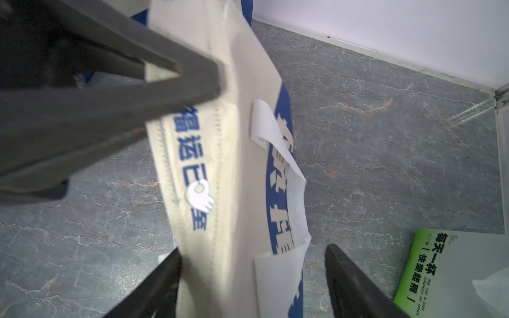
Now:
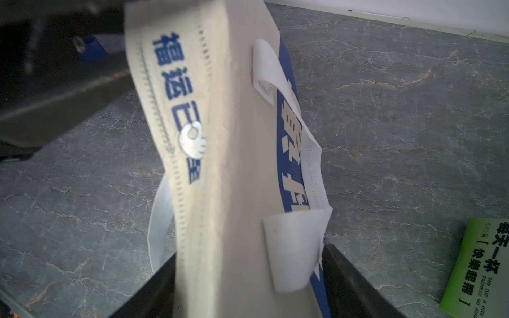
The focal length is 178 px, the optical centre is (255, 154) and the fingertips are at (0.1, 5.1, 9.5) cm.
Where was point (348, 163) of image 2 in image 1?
[323, 178]
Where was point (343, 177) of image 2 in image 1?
[318, 191]
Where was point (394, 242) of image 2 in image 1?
[359, 249]
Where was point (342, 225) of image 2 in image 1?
[317, 235]
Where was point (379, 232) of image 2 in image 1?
[348, 241]
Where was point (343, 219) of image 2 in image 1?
[318, 230]
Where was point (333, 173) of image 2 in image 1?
[310, 188]
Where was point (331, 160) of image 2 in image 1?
[309, 175]
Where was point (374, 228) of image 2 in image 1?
[343, 237]
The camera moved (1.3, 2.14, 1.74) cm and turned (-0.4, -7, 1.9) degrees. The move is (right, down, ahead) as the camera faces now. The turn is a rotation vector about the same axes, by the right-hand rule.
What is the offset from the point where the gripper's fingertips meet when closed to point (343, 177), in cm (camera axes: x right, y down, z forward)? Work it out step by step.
Match in image 1: (318, 191)
Lens distortion: small, but non-square pixels can throw off triangulation
Depth by eye: about 29.2 cm
Right of the camera: about 14.3 cm
Down from the camera: about 3.5 cm
Offset = (right, down, depth) - fingertips = (14.3, 3.5, 29.2) - (0.1, 5.1, 9.5) = (14.2, -1.6, 19.7) cm
Between the fingers? no
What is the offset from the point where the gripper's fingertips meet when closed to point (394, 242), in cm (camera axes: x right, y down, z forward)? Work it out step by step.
Match in image 1: (359, 249)
Lens distortion: small
With the camera's turn undone = (359, 249) rotated by (0.4, 7, -1.9) degrees = (394, 251)
Shift in y = 251 - 242 = 9 px, too small to triangulate
Depth by eye: about 25.6 cm
Right of the camera: about 19.9 cm
Down from the camera: about 11.8 cm
Offset = (right, down, depth) - fingertips = (19.9, 11.8, 25.6) - (0.1, 5.1, 9.5) = (19.8, 6.7, 16.1) cm
Between the fingers? no
